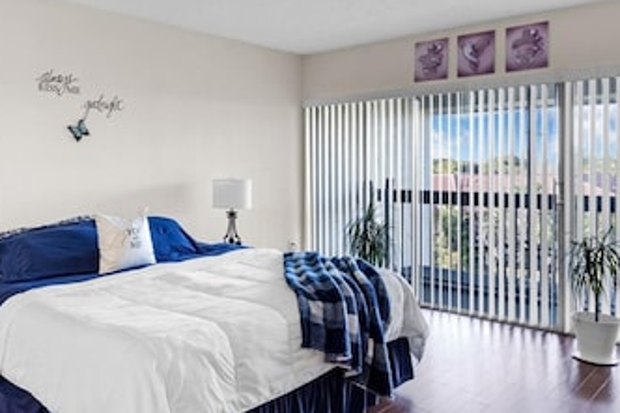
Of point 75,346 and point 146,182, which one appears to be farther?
point 146,182

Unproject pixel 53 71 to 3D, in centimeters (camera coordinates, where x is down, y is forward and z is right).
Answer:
(-99, 371, -188)

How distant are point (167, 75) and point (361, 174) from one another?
2253 millimetres

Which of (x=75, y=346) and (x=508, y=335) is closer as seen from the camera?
(x=75, y=346)

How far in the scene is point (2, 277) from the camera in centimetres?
303

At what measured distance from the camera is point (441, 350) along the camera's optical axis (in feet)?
14.0

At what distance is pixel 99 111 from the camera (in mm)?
4061

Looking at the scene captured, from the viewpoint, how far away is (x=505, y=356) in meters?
4.20

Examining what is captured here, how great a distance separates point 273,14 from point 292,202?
2358 mm

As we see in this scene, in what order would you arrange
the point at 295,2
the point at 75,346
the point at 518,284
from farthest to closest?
1. the point at 518,284
2. the point at 295,2
3. the point at 75,346

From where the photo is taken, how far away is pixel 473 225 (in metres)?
5.16

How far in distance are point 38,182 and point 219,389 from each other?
2335 mm

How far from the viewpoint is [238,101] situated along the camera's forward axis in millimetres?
5385

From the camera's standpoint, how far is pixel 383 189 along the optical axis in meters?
5.65

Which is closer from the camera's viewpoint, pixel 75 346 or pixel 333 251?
pixel 75 346

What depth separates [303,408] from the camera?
2.73 metres

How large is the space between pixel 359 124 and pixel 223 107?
4.73 ft

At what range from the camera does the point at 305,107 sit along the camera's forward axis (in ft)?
20.3

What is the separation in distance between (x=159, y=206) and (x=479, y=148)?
2.82 meters

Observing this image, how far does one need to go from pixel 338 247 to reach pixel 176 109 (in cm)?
238

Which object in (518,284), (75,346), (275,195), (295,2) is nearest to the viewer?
(75,346)

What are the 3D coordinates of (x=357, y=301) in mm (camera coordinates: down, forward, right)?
(483, 2976, 223)

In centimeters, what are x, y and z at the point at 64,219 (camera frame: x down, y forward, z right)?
(10, 386, -183)
